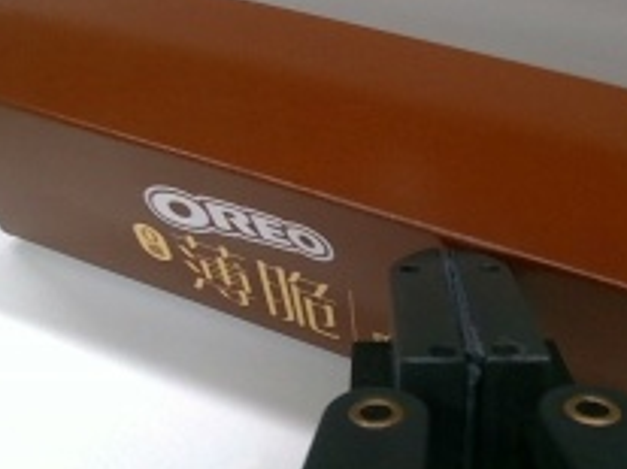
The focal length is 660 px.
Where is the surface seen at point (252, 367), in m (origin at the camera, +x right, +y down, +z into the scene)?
(-0.014, 0.032, 0.159)

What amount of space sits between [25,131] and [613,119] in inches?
4.44

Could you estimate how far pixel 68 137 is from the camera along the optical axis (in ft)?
0.45

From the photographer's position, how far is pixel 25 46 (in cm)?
14.8

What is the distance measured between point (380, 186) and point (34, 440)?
10.7 cm

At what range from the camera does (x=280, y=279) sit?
0.465 feet

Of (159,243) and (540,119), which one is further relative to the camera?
(159,243)

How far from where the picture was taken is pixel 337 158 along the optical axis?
0.347 ft

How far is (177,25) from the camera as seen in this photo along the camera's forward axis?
148mm

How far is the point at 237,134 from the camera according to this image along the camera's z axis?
126 millimetres

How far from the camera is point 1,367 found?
16.6 cm

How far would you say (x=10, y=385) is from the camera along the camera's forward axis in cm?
16.3

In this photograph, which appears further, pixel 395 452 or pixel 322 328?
pixel 322 328

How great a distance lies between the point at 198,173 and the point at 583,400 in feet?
0.27

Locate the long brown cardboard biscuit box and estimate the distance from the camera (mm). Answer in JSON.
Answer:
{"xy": [401, 183], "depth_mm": 96}

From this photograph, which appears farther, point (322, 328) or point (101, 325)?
point (101, 325)

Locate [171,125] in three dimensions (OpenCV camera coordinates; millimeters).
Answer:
(-26, -20, 129)

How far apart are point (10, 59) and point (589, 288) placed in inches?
4.88
